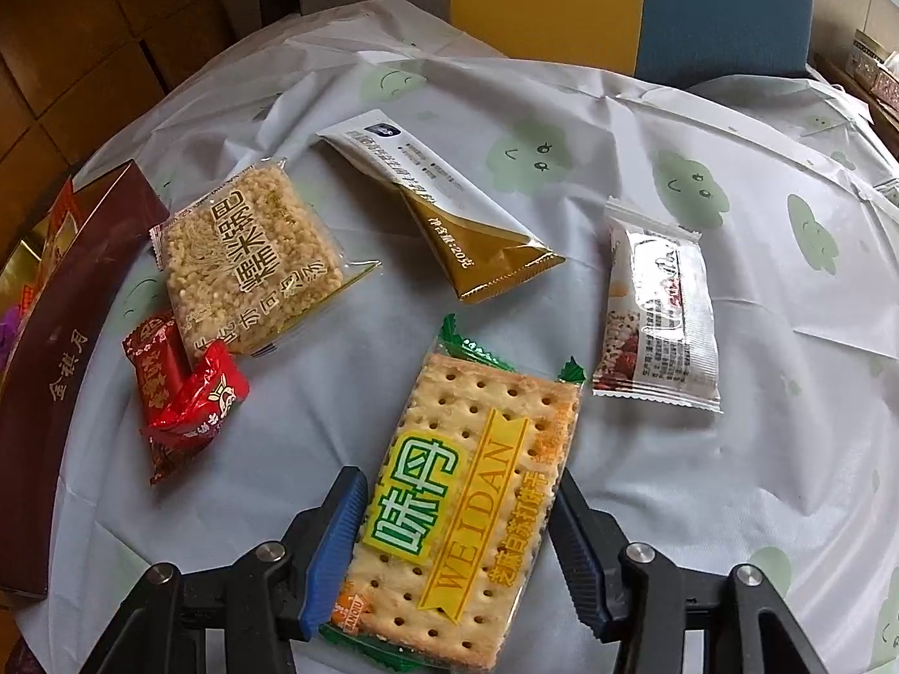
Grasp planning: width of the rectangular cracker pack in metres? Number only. 0.047
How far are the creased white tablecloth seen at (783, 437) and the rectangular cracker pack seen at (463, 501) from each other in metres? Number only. 0.127
